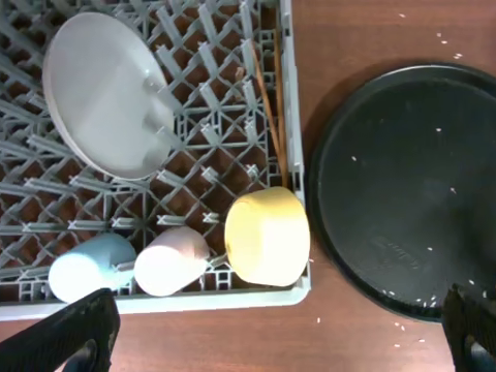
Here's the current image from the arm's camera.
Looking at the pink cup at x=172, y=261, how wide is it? 6.5 cm, roughly.
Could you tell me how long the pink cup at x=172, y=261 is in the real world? close to 9.6 cm
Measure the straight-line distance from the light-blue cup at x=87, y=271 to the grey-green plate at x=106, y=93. Best guess: 20.3 cm.
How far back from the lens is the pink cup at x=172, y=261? Maybe 36.9 cm.
